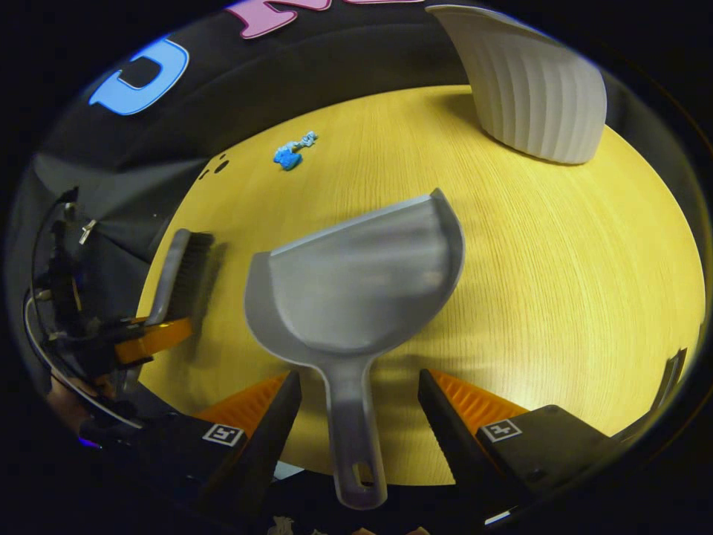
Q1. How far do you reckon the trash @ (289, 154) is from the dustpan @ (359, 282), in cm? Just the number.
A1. 28.3

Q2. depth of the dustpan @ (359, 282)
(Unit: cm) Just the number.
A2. 20.3

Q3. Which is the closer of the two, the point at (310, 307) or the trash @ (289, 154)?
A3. point at (310, 307)

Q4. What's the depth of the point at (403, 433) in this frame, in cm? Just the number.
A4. 13.5

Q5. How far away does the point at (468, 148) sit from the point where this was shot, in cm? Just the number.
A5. 24.2

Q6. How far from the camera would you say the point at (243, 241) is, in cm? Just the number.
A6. 29.8

